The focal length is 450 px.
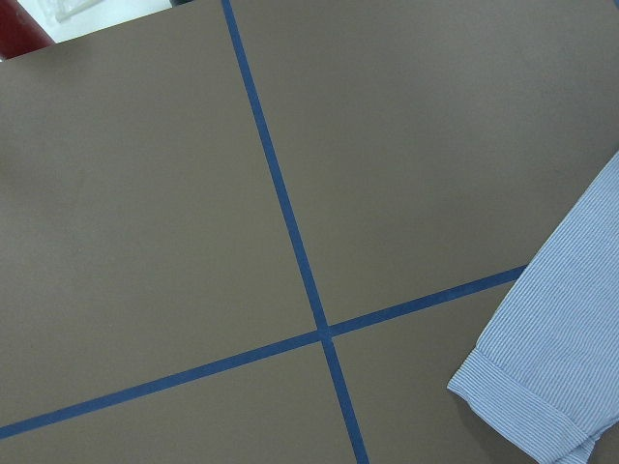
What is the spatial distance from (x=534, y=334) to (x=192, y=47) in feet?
1.48

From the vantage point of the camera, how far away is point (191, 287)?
42.5 centimetres

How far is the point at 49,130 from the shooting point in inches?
19.03

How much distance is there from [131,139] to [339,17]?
0.26 m

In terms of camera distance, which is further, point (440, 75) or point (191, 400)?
point (440, 75)

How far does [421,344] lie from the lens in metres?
0.40

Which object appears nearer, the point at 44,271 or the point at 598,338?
the point at 598,338

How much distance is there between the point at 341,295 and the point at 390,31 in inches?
11.43

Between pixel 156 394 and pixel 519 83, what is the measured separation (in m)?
0.46

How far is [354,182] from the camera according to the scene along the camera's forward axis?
1.448 feet

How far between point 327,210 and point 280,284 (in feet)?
0.28

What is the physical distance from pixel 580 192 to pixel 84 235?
48.1cm

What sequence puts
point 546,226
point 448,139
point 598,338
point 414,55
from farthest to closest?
point 414,55, point 448,139, point 546,226, point 598,338

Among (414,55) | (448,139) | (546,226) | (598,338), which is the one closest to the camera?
(598,338)

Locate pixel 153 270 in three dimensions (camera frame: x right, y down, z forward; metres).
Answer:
(-0.150, 0.034, 0.432)

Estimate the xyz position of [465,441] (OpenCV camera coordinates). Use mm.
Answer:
(129, 171, 372)

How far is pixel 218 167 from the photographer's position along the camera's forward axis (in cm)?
45.6

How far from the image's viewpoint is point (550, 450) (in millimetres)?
359

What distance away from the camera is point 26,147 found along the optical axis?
48.0cm

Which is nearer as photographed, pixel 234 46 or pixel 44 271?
pixel 44 271

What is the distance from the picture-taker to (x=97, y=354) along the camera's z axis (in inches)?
16.30

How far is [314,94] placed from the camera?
0.47m

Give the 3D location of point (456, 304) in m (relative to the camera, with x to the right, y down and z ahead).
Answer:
(0.131, 0.063, 0.402)
